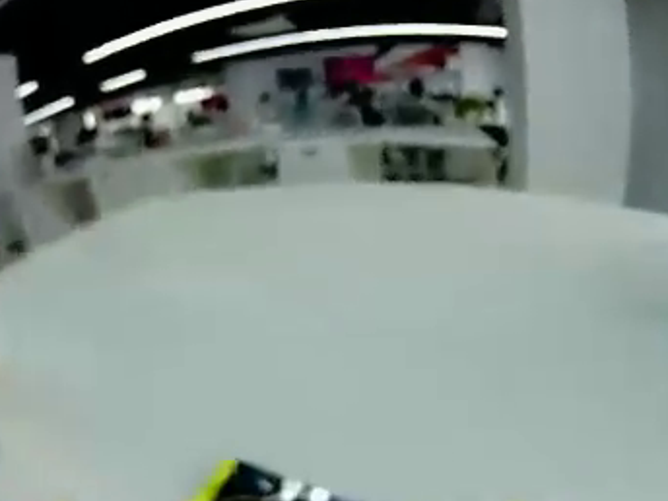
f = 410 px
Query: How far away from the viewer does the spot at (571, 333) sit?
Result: Its depth is about 32.5cm.
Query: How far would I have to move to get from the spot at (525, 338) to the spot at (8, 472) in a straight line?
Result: ~42.3cm
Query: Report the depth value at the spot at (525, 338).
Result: Maybe 32.1cm.
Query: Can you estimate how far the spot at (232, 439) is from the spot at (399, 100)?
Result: Just about 435.4cm.
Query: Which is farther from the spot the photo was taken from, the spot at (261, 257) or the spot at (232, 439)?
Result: The farther one is the spot at (261, 257).
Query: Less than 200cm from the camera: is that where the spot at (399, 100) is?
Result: No
